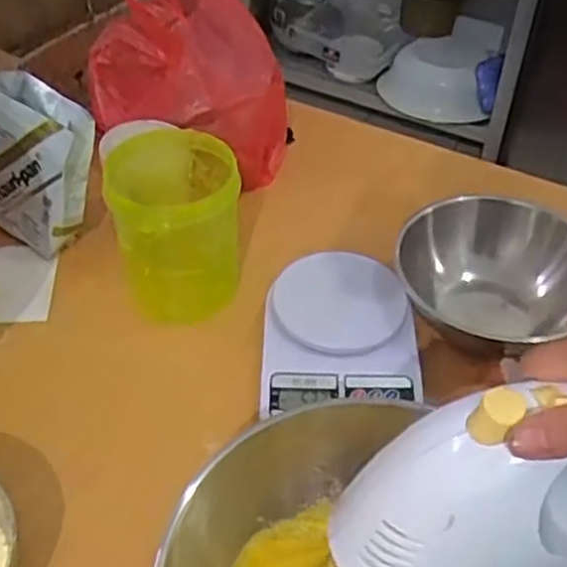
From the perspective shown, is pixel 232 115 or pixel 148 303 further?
pixel 232 115

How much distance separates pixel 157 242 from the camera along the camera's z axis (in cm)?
62.8

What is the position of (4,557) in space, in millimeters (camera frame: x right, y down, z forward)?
(-195, 191, 495)

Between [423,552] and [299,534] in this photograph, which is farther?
[299,534]

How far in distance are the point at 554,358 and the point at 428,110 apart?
73.24 inches

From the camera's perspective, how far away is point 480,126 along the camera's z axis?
2.05 metres

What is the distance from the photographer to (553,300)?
2.185 ft

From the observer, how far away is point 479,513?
31.5 cm

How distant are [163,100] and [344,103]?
62.24 inches

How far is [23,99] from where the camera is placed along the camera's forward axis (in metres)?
0.73

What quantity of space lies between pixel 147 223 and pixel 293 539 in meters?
0.28

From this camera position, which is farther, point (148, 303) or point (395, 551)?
point (148, 303)

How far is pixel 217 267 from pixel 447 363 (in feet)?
0.75

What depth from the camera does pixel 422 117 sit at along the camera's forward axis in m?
2.10

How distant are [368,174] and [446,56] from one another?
1.27 meters

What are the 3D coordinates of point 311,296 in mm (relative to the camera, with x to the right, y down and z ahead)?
(26, 12, 673)

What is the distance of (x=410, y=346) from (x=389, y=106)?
158.8 cm

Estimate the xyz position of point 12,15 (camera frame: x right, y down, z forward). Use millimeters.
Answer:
(-411, -406, 1102)

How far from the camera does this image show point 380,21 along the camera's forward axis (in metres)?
2.38

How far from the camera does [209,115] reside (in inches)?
31.57

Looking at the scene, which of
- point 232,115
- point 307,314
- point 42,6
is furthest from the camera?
point 42,6

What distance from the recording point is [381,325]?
2.175 ft

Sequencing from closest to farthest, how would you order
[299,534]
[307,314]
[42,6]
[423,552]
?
[423,552]
[299,534]
[307,314]
[42,6]
